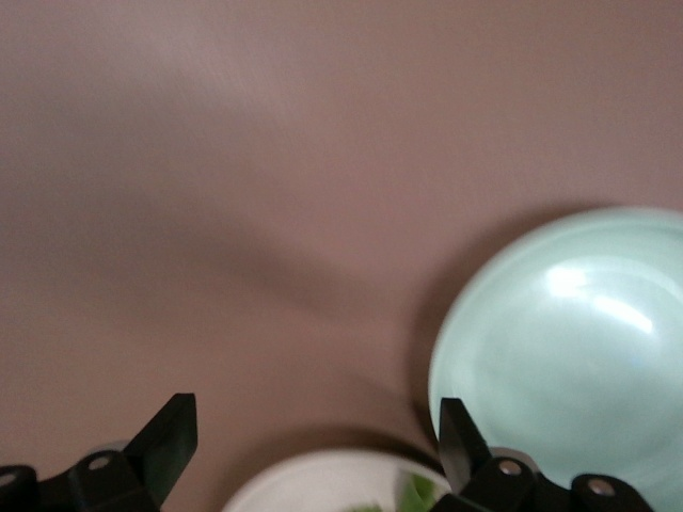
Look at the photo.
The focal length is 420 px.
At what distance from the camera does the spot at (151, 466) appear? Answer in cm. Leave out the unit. 11.7
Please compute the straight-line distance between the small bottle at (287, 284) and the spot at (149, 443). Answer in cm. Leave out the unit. not in this picture
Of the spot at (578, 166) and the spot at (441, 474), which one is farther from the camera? spot at (441, 474)
